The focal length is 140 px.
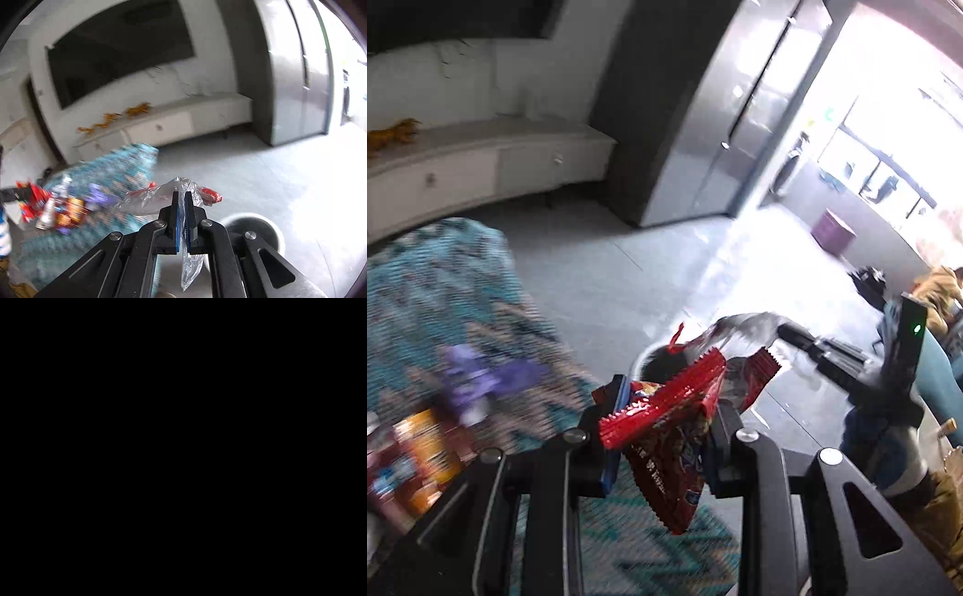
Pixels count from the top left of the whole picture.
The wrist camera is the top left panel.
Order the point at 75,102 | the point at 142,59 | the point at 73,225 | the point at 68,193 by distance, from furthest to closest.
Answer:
1. the point at 75,102
2. the point at 142,59
3. the point at 68,193
4. the point at 73,225

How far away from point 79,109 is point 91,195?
144.3cm

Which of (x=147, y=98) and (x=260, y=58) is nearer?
(x=260, y=58)

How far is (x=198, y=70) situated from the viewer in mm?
1193

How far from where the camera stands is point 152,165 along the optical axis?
1.502 ft

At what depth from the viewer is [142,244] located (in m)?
0.06

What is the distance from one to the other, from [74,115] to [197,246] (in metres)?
1.78

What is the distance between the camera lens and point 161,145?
1313mm

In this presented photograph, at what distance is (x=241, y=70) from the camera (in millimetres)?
1087

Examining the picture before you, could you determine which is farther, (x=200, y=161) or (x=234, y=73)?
(x=234, y=73)

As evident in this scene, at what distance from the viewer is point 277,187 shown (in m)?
0.73

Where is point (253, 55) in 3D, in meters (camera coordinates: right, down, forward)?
(0.580, -0.841, 0.792)

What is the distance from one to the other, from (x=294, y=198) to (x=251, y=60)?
3.594 feet

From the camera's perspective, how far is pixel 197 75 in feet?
4.00

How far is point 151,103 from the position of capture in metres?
1.33

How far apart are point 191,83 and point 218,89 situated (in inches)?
11.84

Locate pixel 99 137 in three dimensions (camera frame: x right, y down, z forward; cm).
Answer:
(-76.3, -20.5, 115.3)
